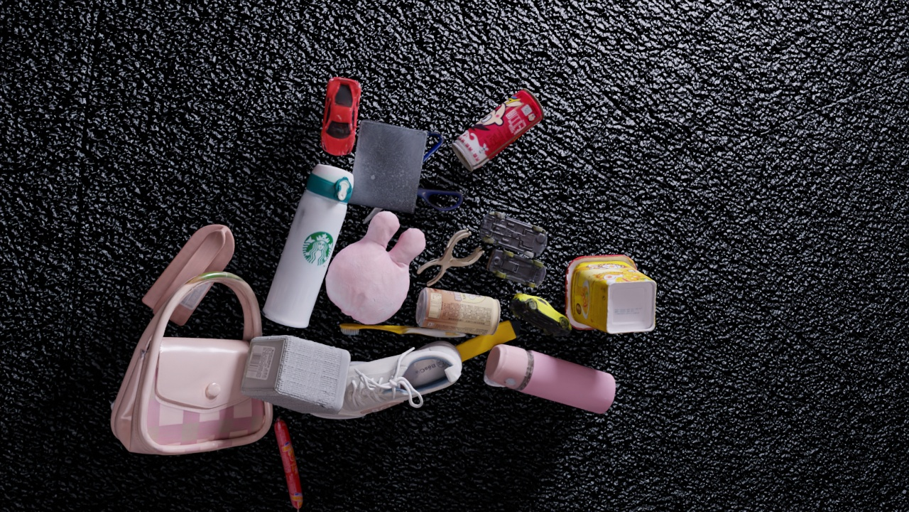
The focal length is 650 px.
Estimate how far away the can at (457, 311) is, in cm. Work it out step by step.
Edge pixels: (416, 306), (499, 318)
Physical size parallel to the image plane ~ 12.5 cm
Size in pixels = sqrt((499 - 416)**2 + (318 - 306)**2) = 84 px
Distance from the camera = focal length * physical size / size in pixels = 650 * 12.5 / 84 = 96.7 cm
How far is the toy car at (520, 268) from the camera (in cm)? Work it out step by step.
Edge pixels: (488, 258), (544, 277)
Physical size parallel to the image plane ~ 9.0 cm
Size in pixels = sqrt((544 - 488)**2 + (277 - 258)**2) = 59 px
Distance from the camera = focal length * physical size / size in pixels = 650 * 9.0 / 59 = 99.2 cm
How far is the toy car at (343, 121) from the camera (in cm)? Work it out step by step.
Edge pixels: (344, 77), (334, 156)
Physical size parallel to the image plane ~ 10.9 cm
Size in pixels = sqrt((344 - 334)**2 + (156 - 77)**2) = 80 px
Distance from the camera = focal length * physical size / size in pixels = 650 * 10.9 / 80 = 88.6 cm
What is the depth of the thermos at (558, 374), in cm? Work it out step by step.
Edge pixels: (486, 361), (614, 394)
Physical size parallel to the image plane ~ 20.5 cm
Size in pixels = sqrt((614 - 486)**2 + (394 - 361)**2) = 132 px
Distance from the camera = focal length * physical size / size in pixels = 650 * 20.5 / 132 = 100.9 cm
